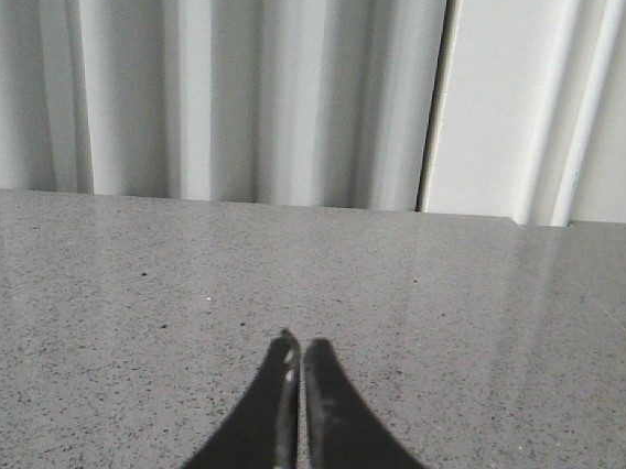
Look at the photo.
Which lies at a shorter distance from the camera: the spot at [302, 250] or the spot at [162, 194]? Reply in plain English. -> Comparing how far the spot at [302, 250] and the spot at [162, 194] are from the camera, the nearer is the spot at [302, 250].
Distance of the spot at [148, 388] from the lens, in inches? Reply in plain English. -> The depth of the spot at [148, 388] is 13.7 inches.
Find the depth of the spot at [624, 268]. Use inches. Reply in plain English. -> The distance from the camera to the spot at [624, 268] comes out to 22.9 inches.
